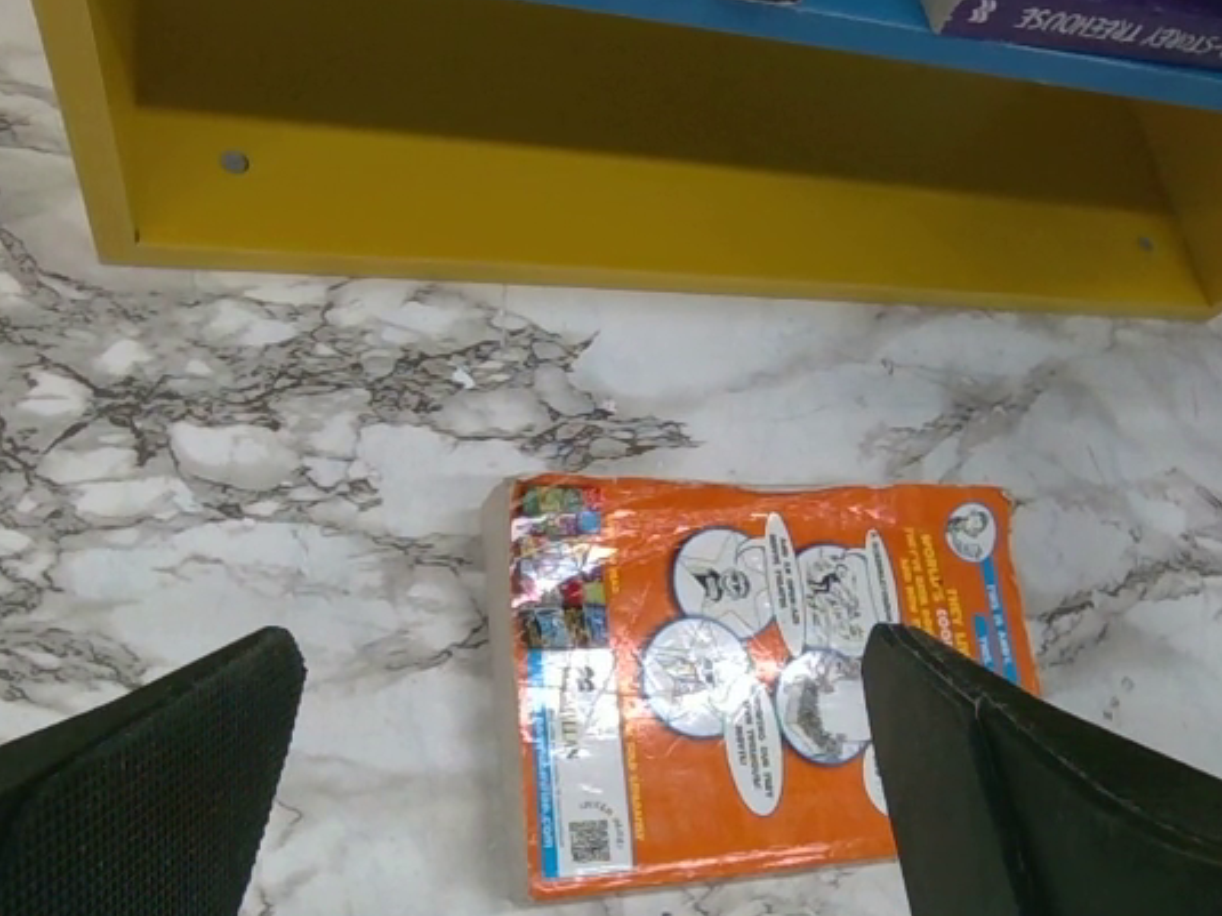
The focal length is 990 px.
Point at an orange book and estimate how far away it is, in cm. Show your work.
Position in the image: (695, 597)
Edge pixels: (745, 488), (789, 867)
Size in the image = sqrt((789 - 745)^2 + (867 - 488)^2) = 382 px
Real size: about 12.5 cm
Distance = focal length * real size / size in the image = 990 * 12.5 / 382 = 32.4 cm
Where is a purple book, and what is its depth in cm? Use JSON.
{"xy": [1134, 26], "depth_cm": 29.7}
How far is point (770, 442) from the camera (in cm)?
39.4
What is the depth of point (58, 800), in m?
0.09
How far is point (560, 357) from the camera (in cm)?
37.5
